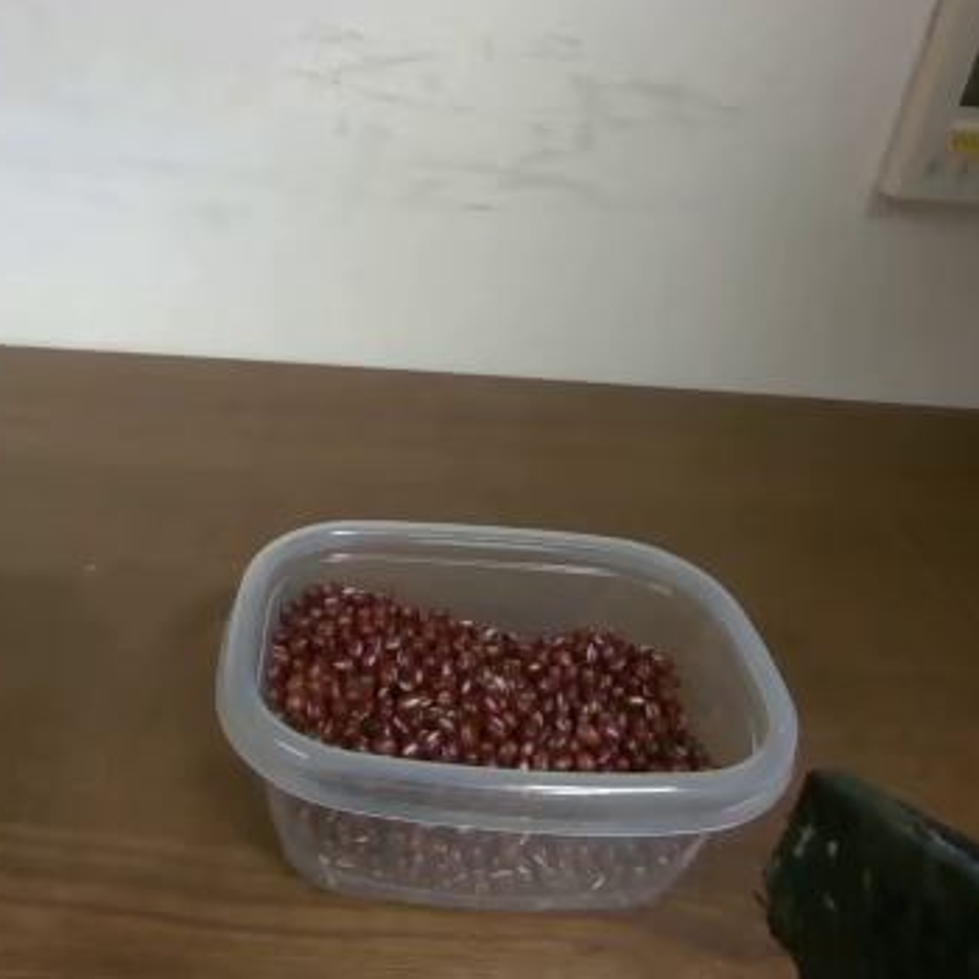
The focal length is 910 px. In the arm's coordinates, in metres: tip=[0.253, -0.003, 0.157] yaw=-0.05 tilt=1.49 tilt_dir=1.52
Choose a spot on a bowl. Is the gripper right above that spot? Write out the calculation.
Bowl: pixel (434, 834)
Where the gripper would land: below the picture
Offset right in the picture ≈ 0.027 m
Offset up in the picture ≈ 0.099 m
Picture right, in the arm's axes = (cos(yaw), sin(yaw)) = (cos(-0.05), sin(-0.05)) = (0.999, -0.050)
Picture up, in the arm's axes = (-sin(yaw), cos(yaw)) = (0.050, 0.999)
Move = offset right × picture right + offset up × picture up = 0.027 × (0.999, -0.050) + 0.099 × (0.050, 0.999) = (0.032, 0.098) m
Target = tip + move = (0.253, -0.003) + (0.032, 0.098) = (0.285, 0.095) m
Length of the move = √(0.032² + 0.098²) = 0.103 m
Lined up (within 0.02 m)? 0.103 ≥ 0.02, so no
